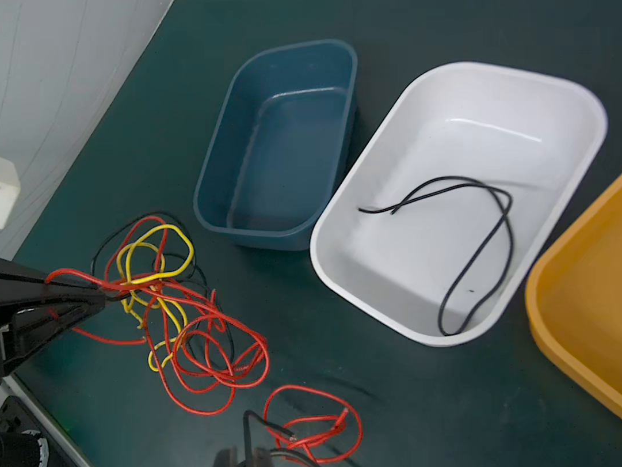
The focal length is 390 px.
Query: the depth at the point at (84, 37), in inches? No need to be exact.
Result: 25 in.
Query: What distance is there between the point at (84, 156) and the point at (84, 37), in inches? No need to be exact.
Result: 8 in.
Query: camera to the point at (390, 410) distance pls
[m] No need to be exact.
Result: 0.36 m.
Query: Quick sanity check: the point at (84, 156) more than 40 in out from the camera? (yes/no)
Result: No.
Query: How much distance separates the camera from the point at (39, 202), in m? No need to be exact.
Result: 0.64 m.
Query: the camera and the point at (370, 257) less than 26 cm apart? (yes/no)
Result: No.
